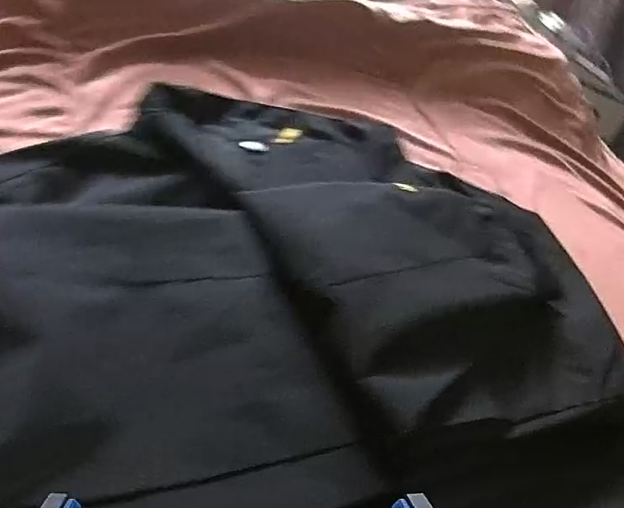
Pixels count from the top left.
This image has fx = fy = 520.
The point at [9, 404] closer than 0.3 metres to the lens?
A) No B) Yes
B
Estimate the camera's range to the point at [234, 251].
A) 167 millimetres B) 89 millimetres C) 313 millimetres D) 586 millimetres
C
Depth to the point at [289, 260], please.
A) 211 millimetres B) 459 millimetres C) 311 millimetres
C
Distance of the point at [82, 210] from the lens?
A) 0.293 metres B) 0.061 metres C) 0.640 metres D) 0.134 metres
A
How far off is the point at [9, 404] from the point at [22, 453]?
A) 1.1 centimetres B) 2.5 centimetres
B
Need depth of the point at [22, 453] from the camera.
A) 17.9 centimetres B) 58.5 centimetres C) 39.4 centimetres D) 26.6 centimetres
A
